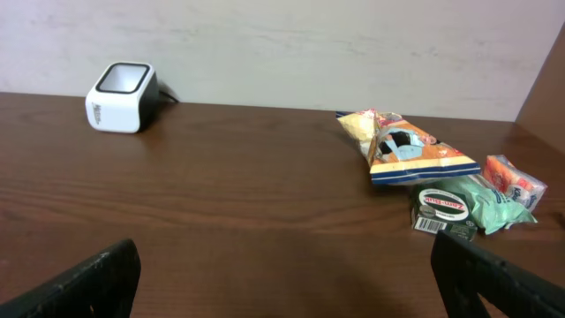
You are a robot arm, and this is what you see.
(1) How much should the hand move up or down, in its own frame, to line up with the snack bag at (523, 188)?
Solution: The TCP, moving up or down in gripper coordinates to center on the snack bag at (523, 188), needs to go 108 mm down.
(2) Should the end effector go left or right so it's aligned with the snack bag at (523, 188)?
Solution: Should be right.
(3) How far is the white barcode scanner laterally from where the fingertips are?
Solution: That's 249 mm to the left.
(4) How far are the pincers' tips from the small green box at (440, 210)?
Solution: I estimate 308 mm.
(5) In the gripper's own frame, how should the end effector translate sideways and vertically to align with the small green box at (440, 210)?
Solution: You'd move 188 mm to the right and 125 mm down.
